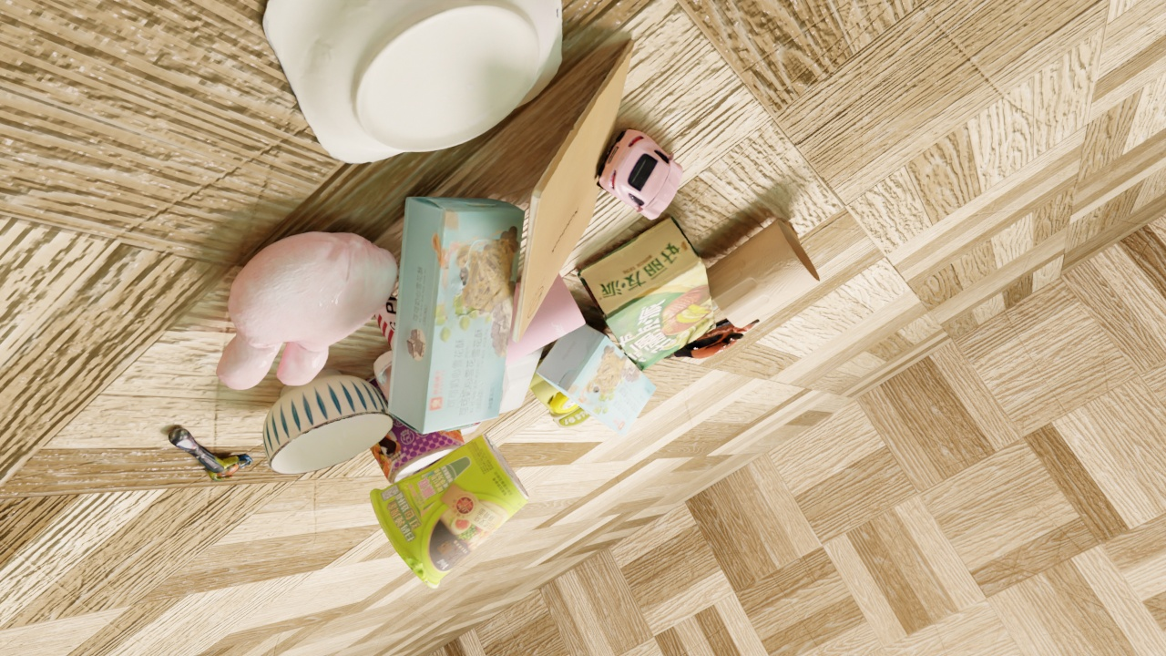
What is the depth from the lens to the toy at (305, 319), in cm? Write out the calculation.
Edges: (361, 235), (220, 382)
Actual span across the view ~ 14.8 cm
Span in pixels = sqrt((361 - 220)**2 + (382 - 235)**2) = 204 px
Focal length ~ 840 px
Depth = focal length * actual span / span in pixels = 840 * 14.8 / 204 = 60.9 cm
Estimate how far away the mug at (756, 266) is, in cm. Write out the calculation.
Edges: (714, 316), (807, 255)
Actual span across the view ~ 12.7 cm
Span in pixels = sqrt((807 - 714)**2 + (316 - 255)**2) = 111 px
Depth = focal length * actual span / span in pixels = 840 * 12.7 / 111 = 96.1 cm
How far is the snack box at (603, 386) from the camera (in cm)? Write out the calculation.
Edges: (553, 344), (642, 410)
Actual span across the view ~ 12.6 cm
Span in pixels = sqrt((642 - 553)**2 + (410 - 344)**2) = 111 px
Depth = focal length * actual span / span in pixels = 840 * 12.6 / 111 = 95.4 cm
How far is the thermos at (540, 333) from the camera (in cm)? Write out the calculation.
Edges: (381, 354), (572, 330)
Actual span across the view ~ 18.2 cm
Span in pixels = sqrt((572 - 381)**2 + (354 - 330)**2) = 193 px
Depth = focal length * actual span / span in pixels = 840 * 18.2 / 193 = 79.2 cm
